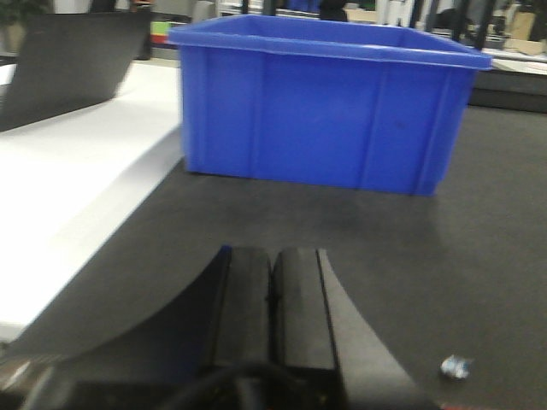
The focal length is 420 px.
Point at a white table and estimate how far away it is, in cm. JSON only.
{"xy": [77, 178], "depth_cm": 53.5}
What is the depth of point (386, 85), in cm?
45.8
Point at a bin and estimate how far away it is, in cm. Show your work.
Pixel: (324, 102)
Edges: (181, 88), (461, 116)
Size in the image = sqrt((461 - 181)^2 + (116 - 88)^2) = 281 px
Real size: about 31.8 cm
Depth = focal length * real size / size in the image = 420 * 31.8 / 281 = 47.5 cm
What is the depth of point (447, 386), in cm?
26.4
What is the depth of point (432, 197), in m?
0.518
